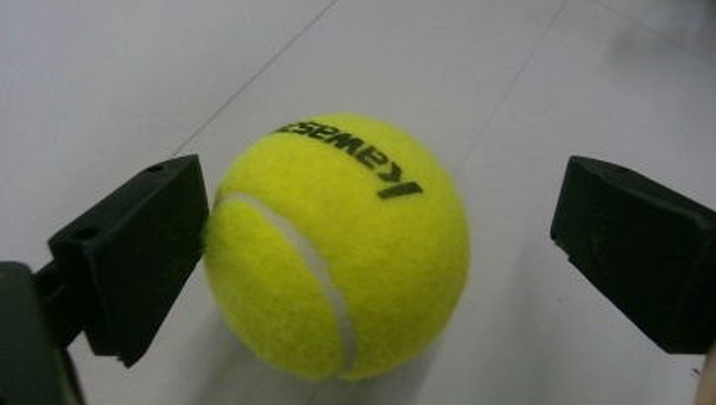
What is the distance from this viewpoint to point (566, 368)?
12.5cm

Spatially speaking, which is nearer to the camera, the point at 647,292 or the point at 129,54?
the point at 647,292

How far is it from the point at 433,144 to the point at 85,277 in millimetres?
125

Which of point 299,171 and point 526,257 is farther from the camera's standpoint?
point 526,257

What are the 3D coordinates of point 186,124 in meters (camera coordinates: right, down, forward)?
(-0.067, -0.031, 0.142)

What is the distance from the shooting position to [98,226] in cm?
6.2

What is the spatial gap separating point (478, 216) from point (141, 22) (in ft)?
0.540

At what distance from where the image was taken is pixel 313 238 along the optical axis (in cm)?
7.2

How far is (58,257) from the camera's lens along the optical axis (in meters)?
0.058

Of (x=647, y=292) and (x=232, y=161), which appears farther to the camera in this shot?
(x=232, y=161)

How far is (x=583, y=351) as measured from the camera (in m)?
0.127

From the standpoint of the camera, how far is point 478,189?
0.480ft

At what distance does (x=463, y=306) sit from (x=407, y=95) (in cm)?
9.0

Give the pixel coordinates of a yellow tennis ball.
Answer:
[338,245]

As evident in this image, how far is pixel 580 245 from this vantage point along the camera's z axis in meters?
0.086

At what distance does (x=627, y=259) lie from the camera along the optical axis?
0.073 metres

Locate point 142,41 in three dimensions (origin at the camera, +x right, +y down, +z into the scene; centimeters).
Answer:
(-9.1, -6.9, 15.4)

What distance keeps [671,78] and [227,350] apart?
0.234 m
